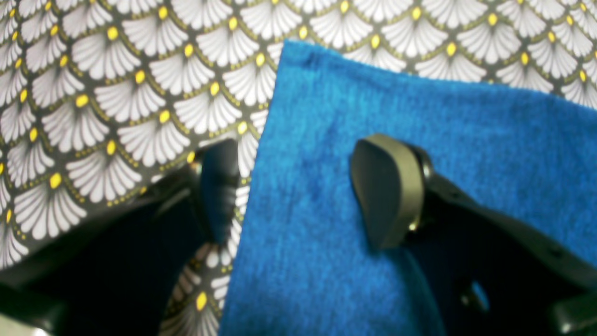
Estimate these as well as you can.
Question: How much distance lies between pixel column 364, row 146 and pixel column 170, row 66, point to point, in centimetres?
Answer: 10.8 cm.

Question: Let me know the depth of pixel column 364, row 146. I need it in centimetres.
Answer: 9.0 cm.

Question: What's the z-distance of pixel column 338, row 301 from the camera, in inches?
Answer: 4.0 in.

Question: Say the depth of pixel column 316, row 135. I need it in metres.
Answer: 0.117 m.

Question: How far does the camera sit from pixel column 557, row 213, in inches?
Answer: 4.3 in.

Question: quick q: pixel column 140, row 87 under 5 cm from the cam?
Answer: No.

